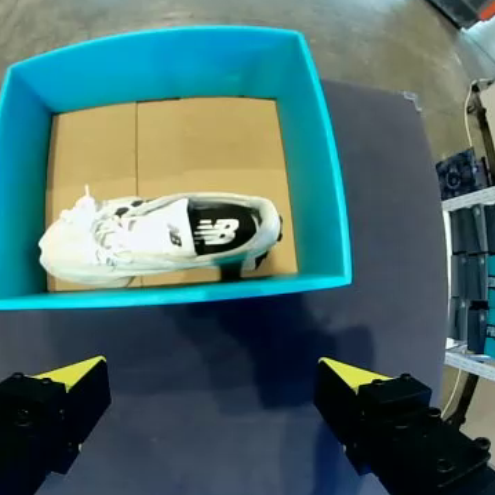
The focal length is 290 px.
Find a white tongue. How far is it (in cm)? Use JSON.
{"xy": [162, 232], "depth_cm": 27.2}
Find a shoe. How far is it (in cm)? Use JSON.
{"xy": [106, 243], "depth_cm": 28.7}
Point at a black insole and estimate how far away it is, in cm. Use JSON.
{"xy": [224, 228], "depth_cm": 33.5}
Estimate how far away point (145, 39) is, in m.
0.260
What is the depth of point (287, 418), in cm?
38.2
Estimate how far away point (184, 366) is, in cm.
37.8
